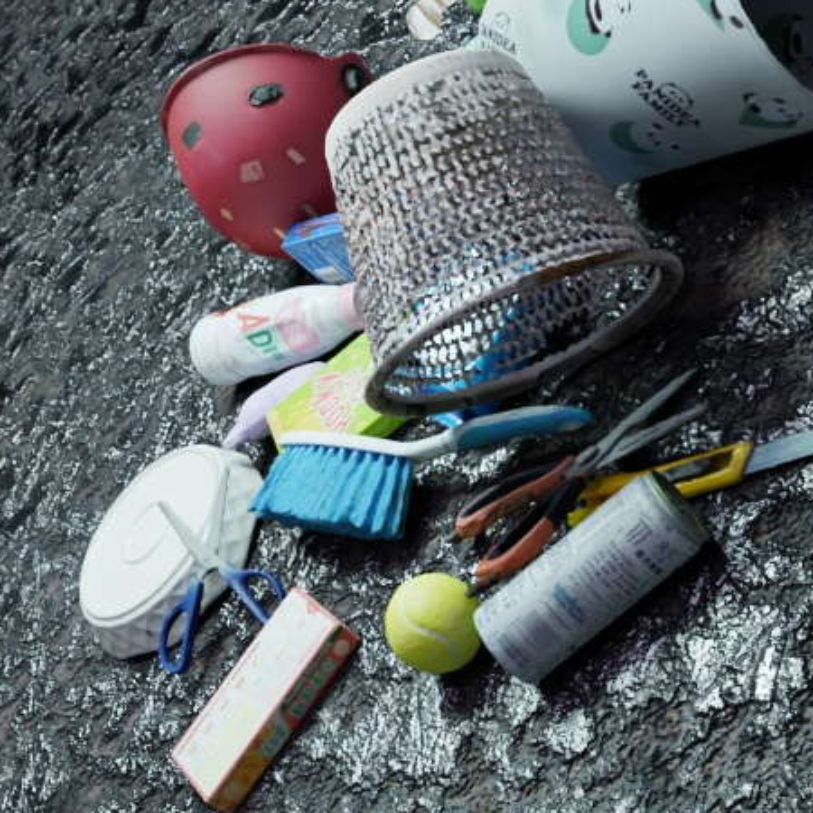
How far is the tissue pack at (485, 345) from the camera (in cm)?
125.1
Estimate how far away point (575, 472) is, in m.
1.085
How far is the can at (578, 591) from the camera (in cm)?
101.1
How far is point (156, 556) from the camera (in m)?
1.403
